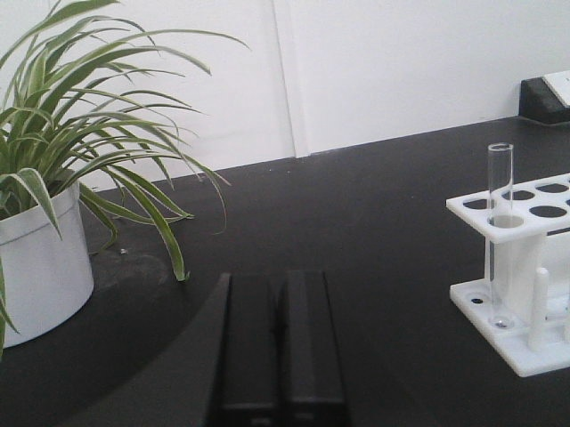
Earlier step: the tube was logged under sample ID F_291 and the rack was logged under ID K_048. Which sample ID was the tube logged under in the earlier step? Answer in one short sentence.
The tube was logged under sample ID F_291.
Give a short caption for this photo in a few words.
Plant and tube rack on a black table
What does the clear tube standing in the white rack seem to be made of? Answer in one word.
Glass
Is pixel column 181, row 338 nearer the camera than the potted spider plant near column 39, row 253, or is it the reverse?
Pixel column 181, row 338 is nearer.
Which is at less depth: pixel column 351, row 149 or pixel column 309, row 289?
Pixel column 309, row 289, I think.
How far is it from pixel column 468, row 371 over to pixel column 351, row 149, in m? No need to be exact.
approx 0.55 m
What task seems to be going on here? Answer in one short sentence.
The gripper seems to be handling test tubes at a white rack.
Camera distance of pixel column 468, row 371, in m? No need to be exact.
0.32 m, roughly.
